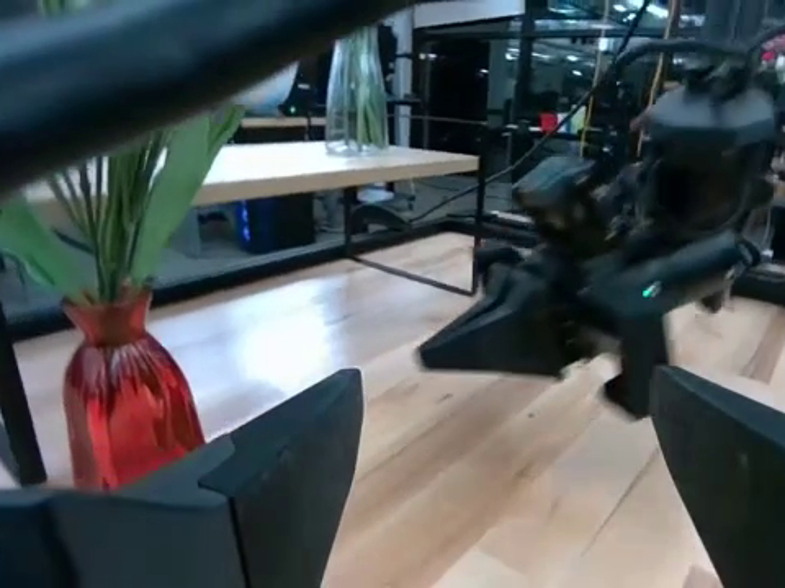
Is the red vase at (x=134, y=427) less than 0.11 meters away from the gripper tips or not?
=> No
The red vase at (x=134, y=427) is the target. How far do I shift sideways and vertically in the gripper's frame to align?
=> Left: 0.165 meters; down: 0.086 meters
